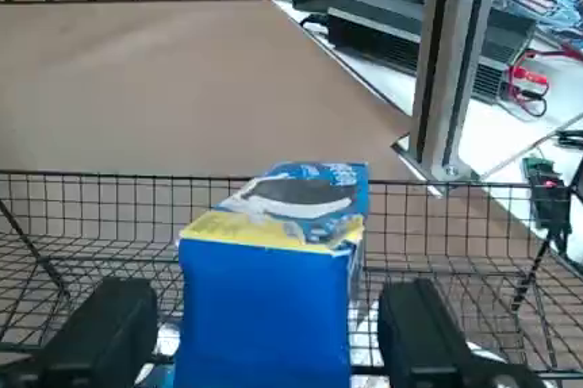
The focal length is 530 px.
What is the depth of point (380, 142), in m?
0.587
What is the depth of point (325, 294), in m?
0.159
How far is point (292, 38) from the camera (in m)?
0.740
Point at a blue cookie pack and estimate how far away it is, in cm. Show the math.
Position in the image: (272, 257)
Endpoints: (183, 269), (350, 285)
Span in the image = √((350 - 183)² + (285 - 269)²) = 168 px
Actual span ≈ 5.3 cm
Distance = focal length × actual span / span in the image = 530 × 5.3 / 168 = 16.7 cm
